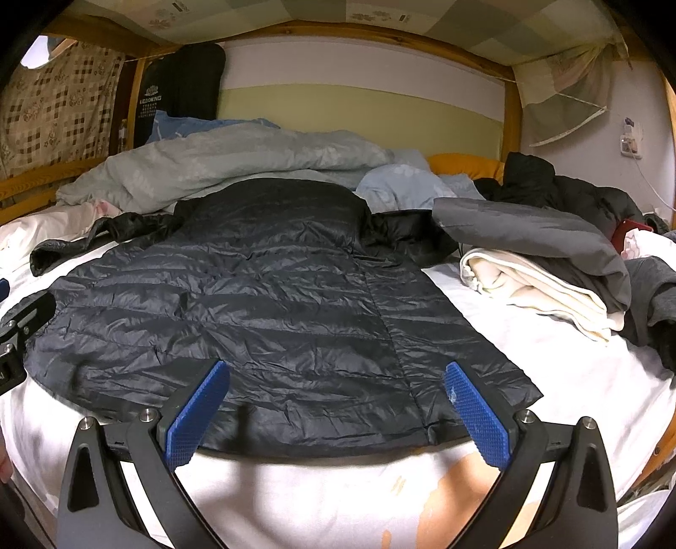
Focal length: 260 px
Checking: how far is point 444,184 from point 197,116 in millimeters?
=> 1161
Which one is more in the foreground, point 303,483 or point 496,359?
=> point 303,483
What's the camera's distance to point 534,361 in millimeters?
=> 202
